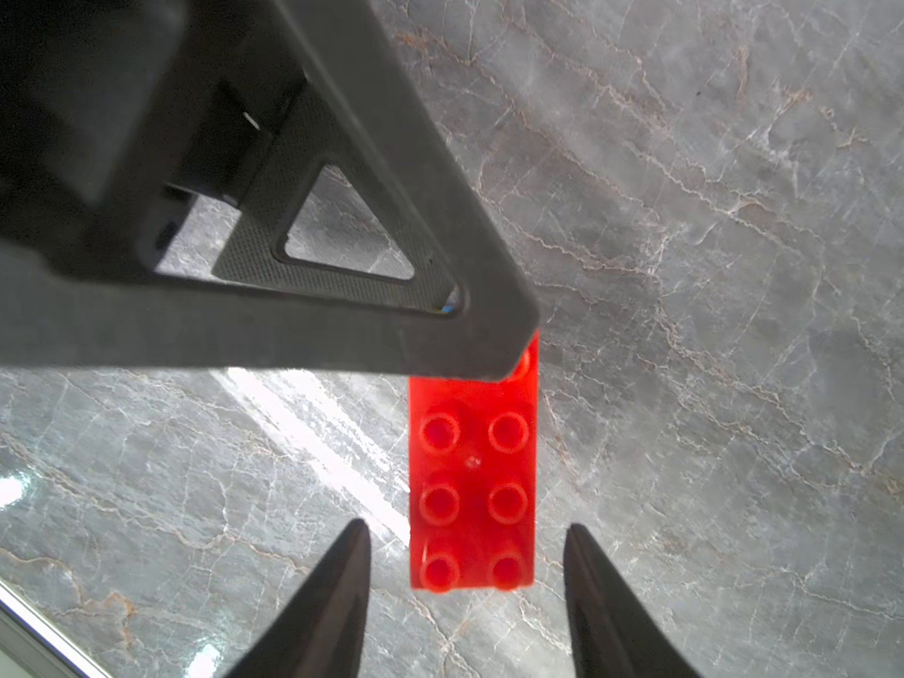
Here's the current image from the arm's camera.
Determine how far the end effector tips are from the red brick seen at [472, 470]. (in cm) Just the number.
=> 2.2
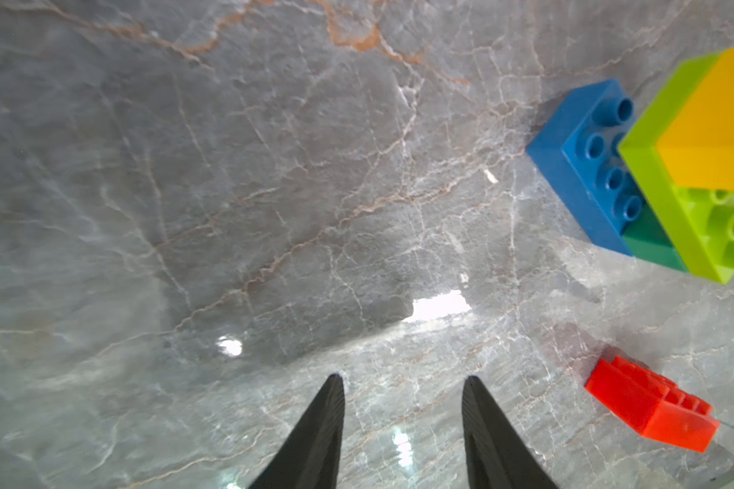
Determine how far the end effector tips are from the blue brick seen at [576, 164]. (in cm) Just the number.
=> 9.9
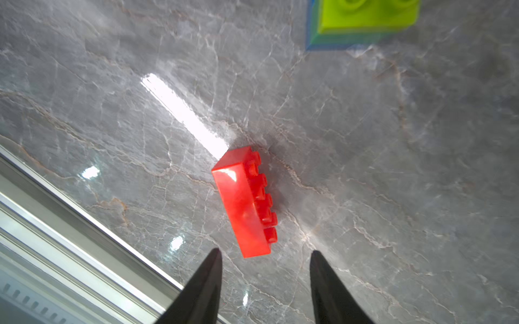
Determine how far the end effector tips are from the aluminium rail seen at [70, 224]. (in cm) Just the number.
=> 19.5
